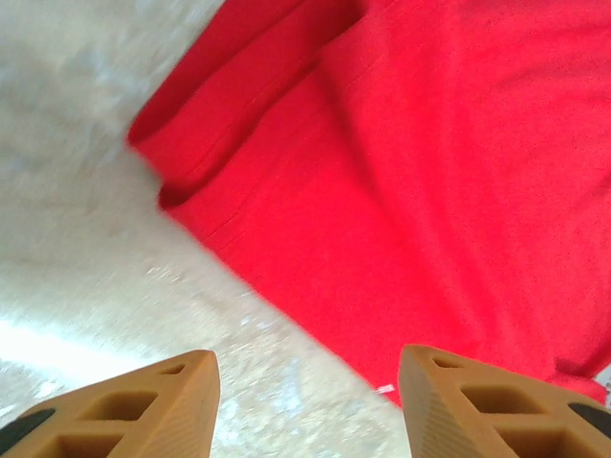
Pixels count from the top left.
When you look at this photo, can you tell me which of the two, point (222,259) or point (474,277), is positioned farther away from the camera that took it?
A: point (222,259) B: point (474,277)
B: point (474,277)
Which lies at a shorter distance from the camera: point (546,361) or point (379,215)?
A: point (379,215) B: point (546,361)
A: point (379,215)
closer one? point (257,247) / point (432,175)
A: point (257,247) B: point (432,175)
A: point (257,247)
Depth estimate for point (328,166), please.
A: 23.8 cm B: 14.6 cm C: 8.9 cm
B: 14.6 cm
